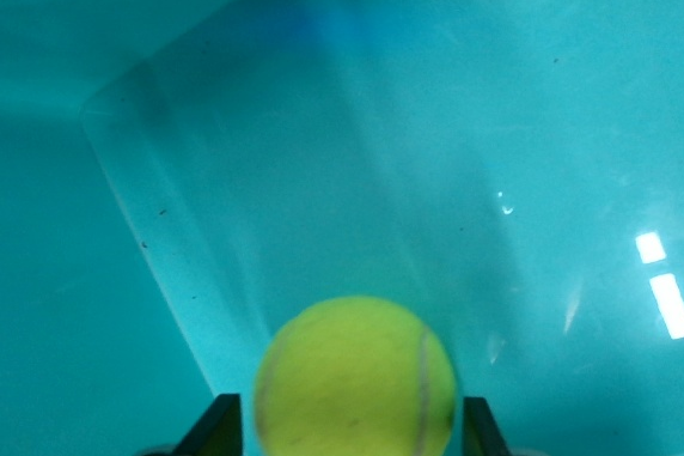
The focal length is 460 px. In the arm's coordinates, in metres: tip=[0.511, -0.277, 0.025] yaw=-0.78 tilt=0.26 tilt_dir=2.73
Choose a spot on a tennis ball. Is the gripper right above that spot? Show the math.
Tennis ball: pixel (354, 381)
Going straight down, the gripper lands at: (355, 414)
Offset right in the image ≈ 0.006 m
Offset up in the image ≈ 0.024 m
Image right, in the arm's axes = (cos(yaw), sin(yaw)) = (cos(-0.78), sin(-0.78)) = (0.711, -0.703)
Image up, in the arm's axes = (-sin(yaw), cos(yaw)) = (0.703, 0.711)
Move = offset right · image right + offset up · image up = 0.006 · (0.711, -0.703) + 0.024 · (0.703, 0.711) = (0.021, 0.013) m
Goal = tip + move = (0.511, -0.277) + (0.021, 0.013) = (0.532, -0.264) m
Distance to move = √(0.021² + 0.013²) = 0.025 m
Lined up (within 0.02 m)? 0.025 ≥ 0.02, so no
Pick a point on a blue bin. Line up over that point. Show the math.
Blue bin: pixel (508, 147)
Going straight down, the gripper lands at: (355, 414)
Offset right in the image ≈ 0.049 m
Offset up in the image ≈ 0.092 m
Image right, in the arm's axes = (cos(yaw), sin(yaw)) = (cos(-0.78), sin(-0.78)) = (0.711, -0.703)
Image up, in the arm's axes = (-sin(yaw), cos(yaw)) = (0.703, 0.711)
Move = offset right · image right + offset up · image up = 0.049 · (0.711, -0.703) + 0.092 · (0.703, 0.711) = (0.100, 0.031) m
Goal = tip + move = (0.511, -0.277) + (0.100, 0.031) = (0.611, -0.246) m
Distance to move = √(0.100² + 0.031²) = 0.105 m
Lined up to begin with (within 0.02 m)? 0.105 ≥ 0.02, so no
